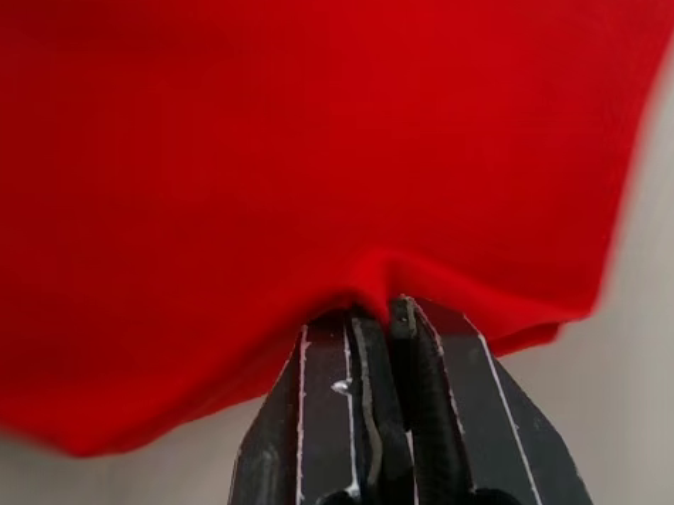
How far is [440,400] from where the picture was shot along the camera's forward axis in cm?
6.7

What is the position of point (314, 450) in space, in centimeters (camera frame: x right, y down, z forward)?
(-0.2, 2.1, 5.9)

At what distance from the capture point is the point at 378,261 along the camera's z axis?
0.345 ft

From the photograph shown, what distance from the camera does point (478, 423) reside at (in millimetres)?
62

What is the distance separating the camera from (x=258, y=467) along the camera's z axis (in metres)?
0.06

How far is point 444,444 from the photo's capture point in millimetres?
64

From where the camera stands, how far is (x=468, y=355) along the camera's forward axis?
70 mm

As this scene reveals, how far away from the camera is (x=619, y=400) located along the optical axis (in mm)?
136

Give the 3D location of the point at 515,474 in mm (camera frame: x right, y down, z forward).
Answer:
(19, 23, 58)

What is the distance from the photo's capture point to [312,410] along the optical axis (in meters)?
0.06

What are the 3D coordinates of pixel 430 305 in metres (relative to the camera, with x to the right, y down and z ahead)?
(0.014, 0.008, 0.082)

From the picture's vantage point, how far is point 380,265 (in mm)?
103
